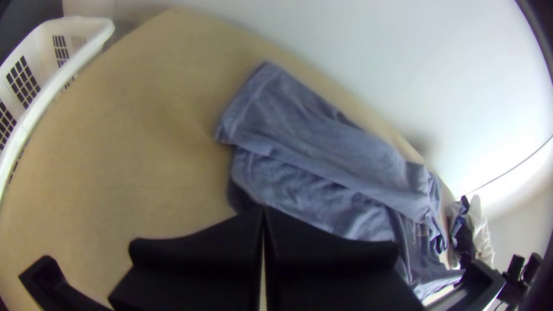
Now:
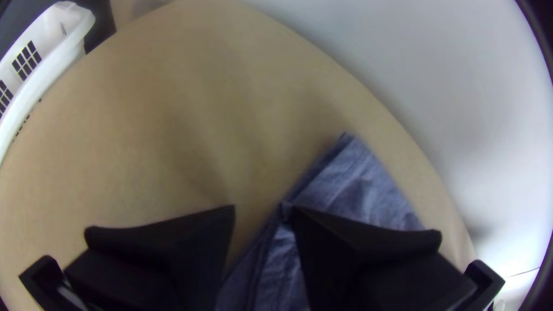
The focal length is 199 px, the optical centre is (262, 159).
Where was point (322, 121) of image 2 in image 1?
[253, 61]
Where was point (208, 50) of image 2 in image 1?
[190, 38]
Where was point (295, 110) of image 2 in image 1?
[239, 57]
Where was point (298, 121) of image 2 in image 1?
[241, 61]
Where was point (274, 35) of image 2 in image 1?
[221, 28]
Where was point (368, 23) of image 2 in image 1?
[277, 11]
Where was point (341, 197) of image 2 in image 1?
[269, 84]
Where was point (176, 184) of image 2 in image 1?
[193, 85]
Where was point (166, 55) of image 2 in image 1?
[169, 41]
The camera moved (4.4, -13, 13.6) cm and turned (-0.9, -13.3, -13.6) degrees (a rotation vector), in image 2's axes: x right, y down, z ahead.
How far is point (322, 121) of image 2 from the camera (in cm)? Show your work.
Match in image 1: (253, 61)
Lens distortion: too large to triangulate
Estimated depth ≈ 16.2 cm
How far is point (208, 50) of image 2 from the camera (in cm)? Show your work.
Match in image 1: (190, 38)
Lens distortion: too large to triangulate
Estimated depth ≈ 15.6 cm
